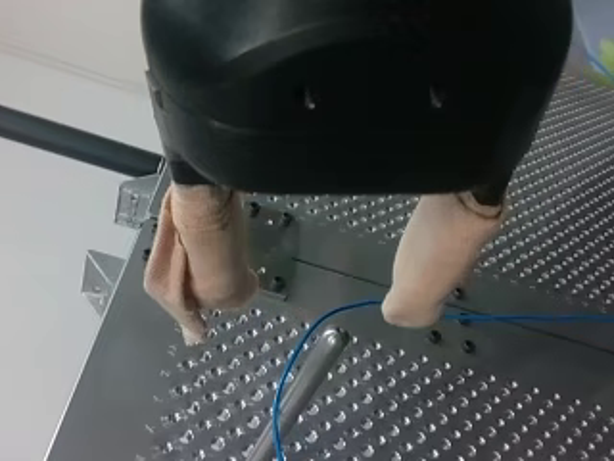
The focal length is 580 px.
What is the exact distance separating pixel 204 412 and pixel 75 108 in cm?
144.4

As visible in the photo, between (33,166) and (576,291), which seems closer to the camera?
(576,291)

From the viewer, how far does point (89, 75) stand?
68.26 inches

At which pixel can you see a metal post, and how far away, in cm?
(306,383), 26.6 cm

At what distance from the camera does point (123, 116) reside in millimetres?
1660

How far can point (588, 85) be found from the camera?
1065 millimetres

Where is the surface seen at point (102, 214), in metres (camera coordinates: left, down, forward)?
(0.512, -0.041, 1.451)

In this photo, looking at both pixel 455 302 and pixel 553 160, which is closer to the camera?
pixel 455 302

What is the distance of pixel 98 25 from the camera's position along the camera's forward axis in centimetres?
161.8

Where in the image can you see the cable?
(294, 354)

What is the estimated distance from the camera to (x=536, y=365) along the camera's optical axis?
0.505 meters

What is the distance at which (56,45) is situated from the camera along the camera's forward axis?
1.661m

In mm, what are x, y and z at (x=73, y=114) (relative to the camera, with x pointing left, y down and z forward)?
(639, -318, 1596)

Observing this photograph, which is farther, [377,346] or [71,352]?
[71,352]

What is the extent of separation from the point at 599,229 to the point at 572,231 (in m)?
0.049

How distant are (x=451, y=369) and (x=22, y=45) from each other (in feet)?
5.397

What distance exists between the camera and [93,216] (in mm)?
1437

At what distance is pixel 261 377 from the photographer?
15.88 inches

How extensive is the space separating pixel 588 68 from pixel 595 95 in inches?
4.96
